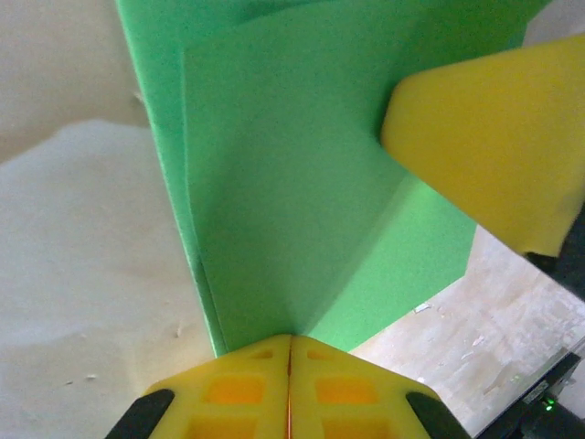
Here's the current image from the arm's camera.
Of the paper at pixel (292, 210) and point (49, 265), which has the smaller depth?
point (49, 265)
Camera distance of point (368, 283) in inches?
about 4.0 inches
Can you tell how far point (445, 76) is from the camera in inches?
about 2.5 inches
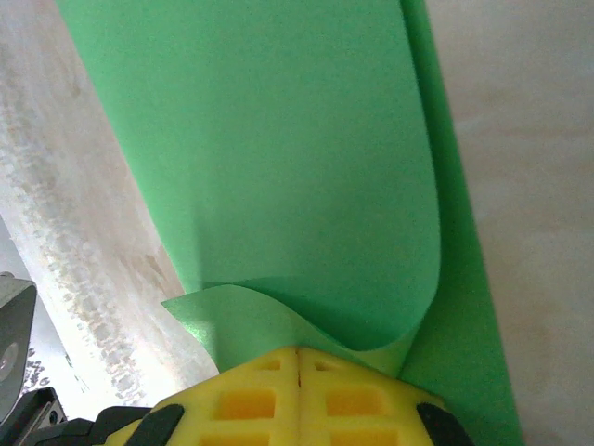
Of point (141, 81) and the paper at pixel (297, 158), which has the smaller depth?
the paper at pixel (297, 158)
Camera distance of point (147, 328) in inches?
about 7.4 inches
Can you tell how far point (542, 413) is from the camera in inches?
about 2.1 inches
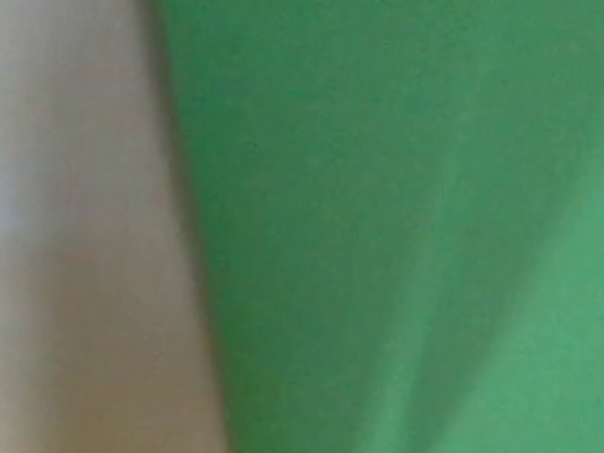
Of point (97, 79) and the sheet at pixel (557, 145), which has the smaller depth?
point (97, 79)
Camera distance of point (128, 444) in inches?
about 3.0 inches
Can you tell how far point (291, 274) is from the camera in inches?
about 3.2 inches
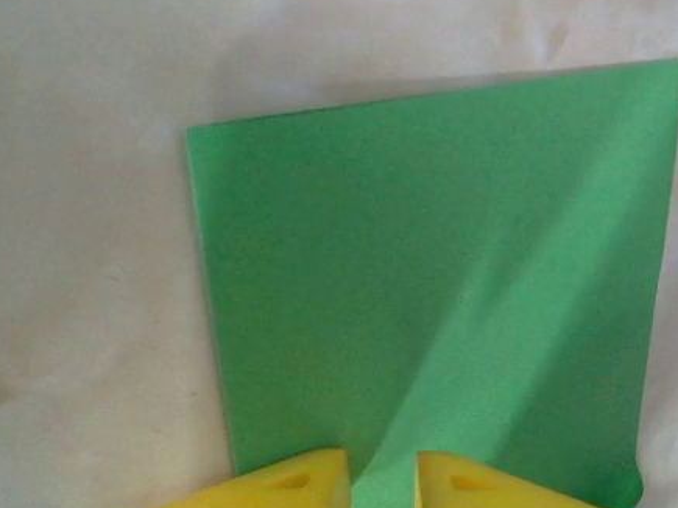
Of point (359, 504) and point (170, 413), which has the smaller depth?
point (170, 413)
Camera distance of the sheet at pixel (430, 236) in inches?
about 3.6 inches
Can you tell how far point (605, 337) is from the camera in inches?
about 4.9 inches
